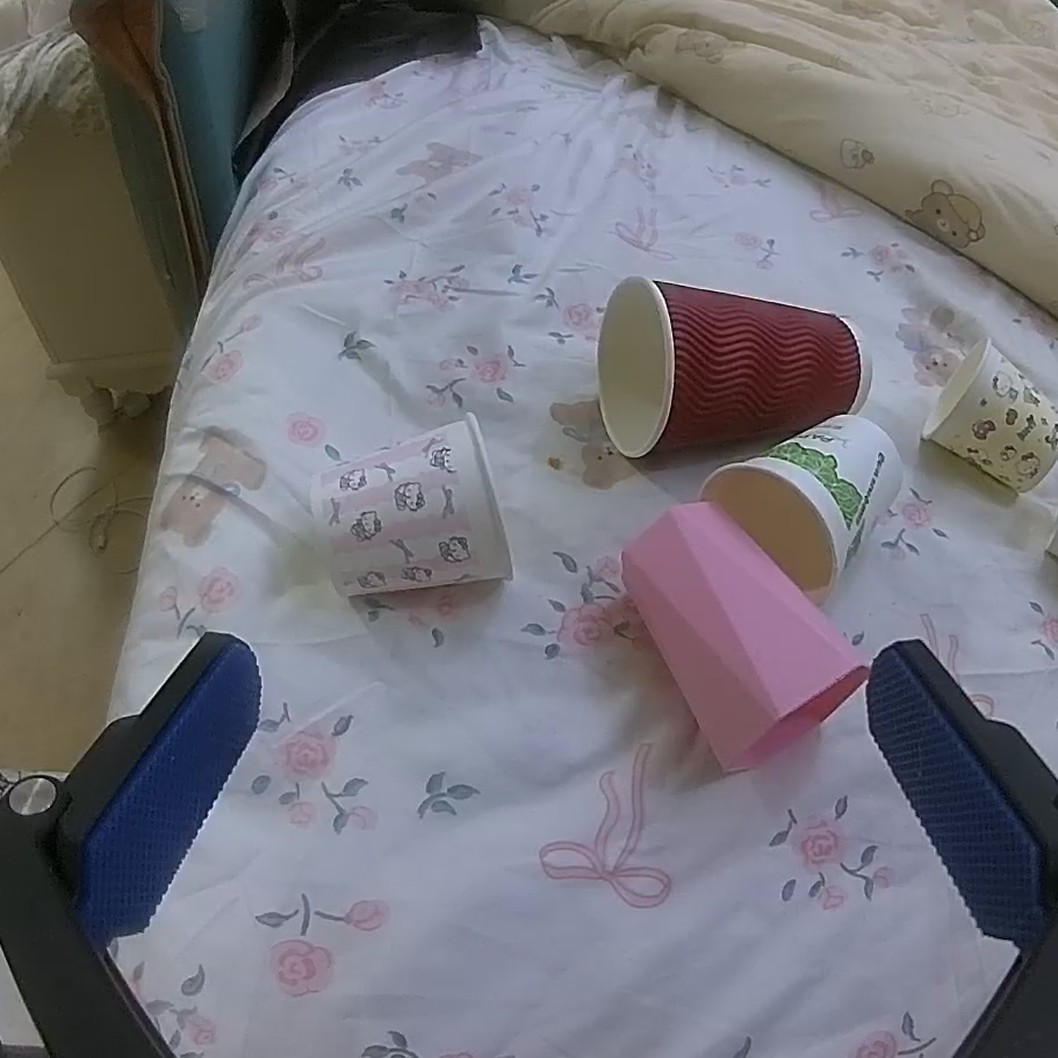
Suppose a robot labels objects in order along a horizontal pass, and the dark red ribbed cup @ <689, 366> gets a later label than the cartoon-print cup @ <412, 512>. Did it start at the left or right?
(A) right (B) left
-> (B) left
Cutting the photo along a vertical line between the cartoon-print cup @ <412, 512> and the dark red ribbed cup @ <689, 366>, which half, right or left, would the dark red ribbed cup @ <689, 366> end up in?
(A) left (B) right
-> (B) right
